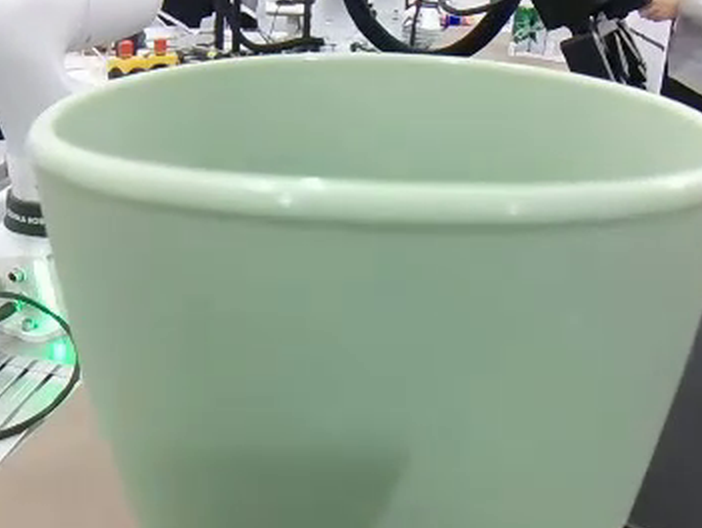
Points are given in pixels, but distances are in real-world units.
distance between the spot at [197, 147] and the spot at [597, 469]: 0.078 m
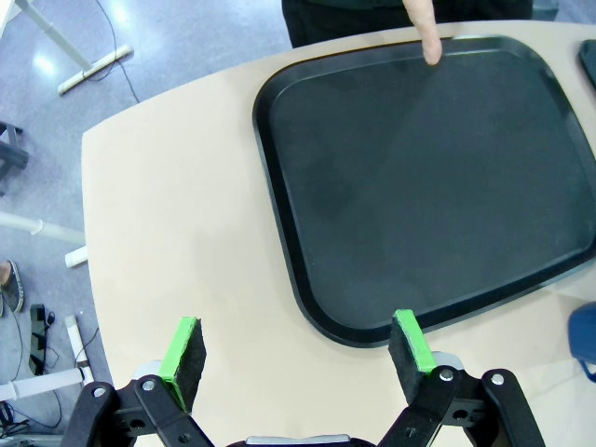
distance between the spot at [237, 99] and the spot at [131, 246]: 0.178 m
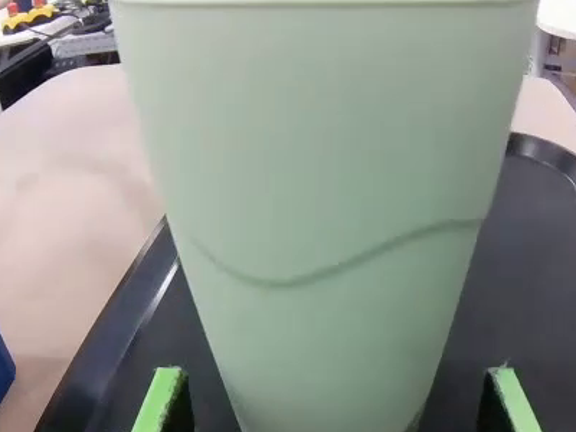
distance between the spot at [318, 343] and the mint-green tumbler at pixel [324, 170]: 0.043 m
